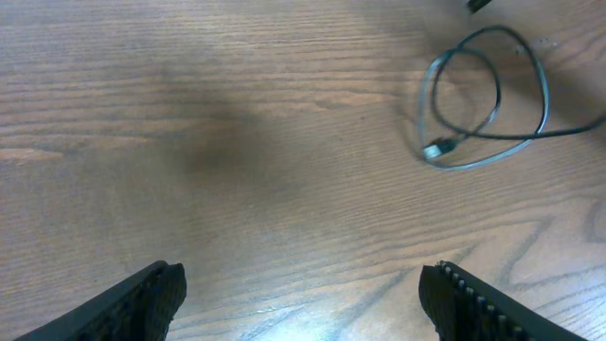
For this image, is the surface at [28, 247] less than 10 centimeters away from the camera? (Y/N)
N

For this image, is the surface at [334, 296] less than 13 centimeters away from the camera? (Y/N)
N

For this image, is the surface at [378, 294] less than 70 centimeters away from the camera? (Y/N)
Y

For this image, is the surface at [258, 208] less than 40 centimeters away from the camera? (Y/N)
Y

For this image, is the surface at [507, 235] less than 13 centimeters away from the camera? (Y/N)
N

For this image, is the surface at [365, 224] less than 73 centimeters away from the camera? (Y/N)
Y

